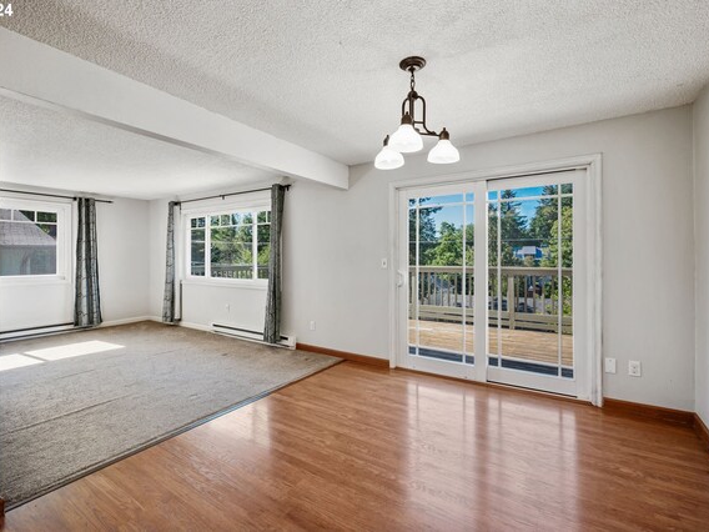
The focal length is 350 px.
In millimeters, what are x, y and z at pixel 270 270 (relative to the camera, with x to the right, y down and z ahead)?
(-1156, 61, 4833)

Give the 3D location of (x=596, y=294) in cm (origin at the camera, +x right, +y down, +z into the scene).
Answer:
(202, 24, 293)

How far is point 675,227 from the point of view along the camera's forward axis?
2.66 m

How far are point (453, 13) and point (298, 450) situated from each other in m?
2.59

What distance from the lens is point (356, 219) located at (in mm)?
4262

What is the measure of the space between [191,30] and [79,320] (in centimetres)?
600

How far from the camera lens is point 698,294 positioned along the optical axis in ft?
8.34

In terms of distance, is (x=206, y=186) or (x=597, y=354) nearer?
(x=597, y=354)

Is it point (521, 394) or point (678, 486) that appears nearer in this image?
point (678, 486)

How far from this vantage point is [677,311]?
8.71 feet

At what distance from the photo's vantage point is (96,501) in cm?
180

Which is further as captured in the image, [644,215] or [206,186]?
[206,186]

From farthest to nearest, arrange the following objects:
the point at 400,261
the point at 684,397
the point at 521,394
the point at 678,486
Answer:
the point at 400,261
the point at 521,394
the point at 684,397
the point at 678,486

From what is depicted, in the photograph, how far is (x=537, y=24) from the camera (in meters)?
1.72

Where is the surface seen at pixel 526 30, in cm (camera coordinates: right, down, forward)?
(87, -118, 176)

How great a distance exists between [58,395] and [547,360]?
4429 millimetres

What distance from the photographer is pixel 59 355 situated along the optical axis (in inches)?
173

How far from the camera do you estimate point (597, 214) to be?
2.91m

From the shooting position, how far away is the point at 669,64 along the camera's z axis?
2069 mm

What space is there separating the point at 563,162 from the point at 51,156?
5214 millimetres

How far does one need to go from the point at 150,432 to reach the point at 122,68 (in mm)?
2394

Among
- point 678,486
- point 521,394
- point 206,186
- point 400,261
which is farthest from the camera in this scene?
point 206,186

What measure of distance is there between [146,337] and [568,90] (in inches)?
236
